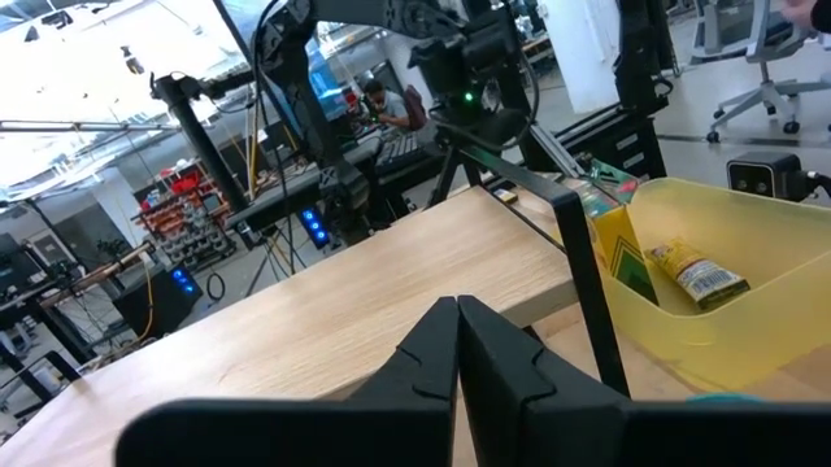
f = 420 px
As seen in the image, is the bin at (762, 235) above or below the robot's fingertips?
above

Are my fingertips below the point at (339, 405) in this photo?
no

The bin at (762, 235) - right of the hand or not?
yes

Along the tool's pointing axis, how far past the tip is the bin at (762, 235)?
approx. 17.8 centimeters

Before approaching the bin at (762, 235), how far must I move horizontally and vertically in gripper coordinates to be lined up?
right: 22.9 centimeters, then down: 4.2 centimeters

